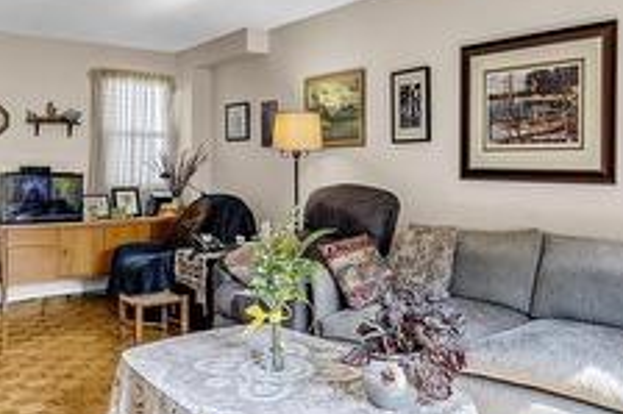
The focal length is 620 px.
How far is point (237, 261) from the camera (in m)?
3.83
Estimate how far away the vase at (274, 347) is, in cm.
214.5
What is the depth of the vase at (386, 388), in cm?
183.2
